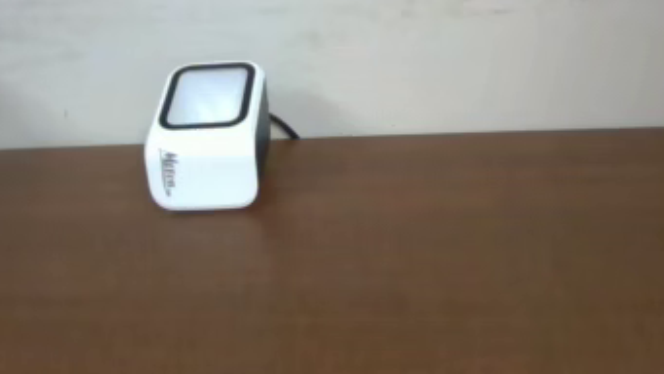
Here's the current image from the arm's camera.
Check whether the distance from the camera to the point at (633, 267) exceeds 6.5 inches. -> Yes
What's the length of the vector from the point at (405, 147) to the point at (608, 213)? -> 7.9 inches
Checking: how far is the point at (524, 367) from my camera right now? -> 13.2 inches
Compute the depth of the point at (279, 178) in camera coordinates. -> 22.3 inches
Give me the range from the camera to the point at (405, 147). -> 23.8 inches
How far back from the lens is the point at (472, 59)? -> 23.3 inches
